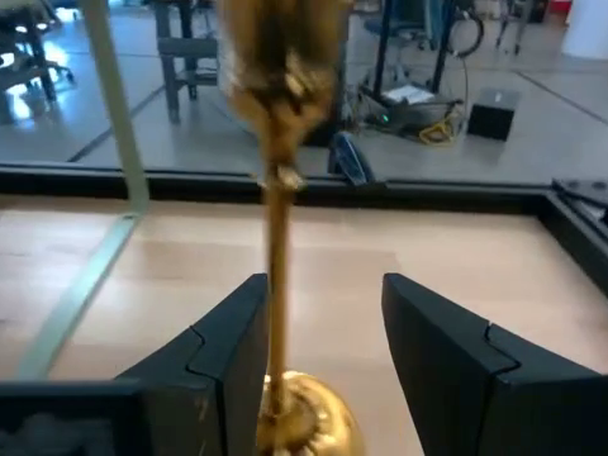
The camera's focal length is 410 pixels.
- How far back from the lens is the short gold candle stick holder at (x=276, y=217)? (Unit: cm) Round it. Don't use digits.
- ten centimetres
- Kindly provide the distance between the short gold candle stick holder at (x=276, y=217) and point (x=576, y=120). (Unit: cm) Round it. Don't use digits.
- three hundred seventy-five centimetres
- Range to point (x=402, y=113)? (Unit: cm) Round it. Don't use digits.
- two hundred ninety-six centimetres
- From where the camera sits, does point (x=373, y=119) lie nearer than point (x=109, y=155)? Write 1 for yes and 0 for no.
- 0
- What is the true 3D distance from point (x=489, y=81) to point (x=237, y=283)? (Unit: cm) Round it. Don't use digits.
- four hundred nineteen centimetres
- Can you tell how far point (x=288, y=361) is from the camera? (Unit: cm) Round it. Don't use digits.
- nineteen centimetres
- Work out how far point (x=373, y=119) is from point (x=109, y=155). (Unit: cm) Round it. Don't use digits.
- one hundred seventy-six centimetres
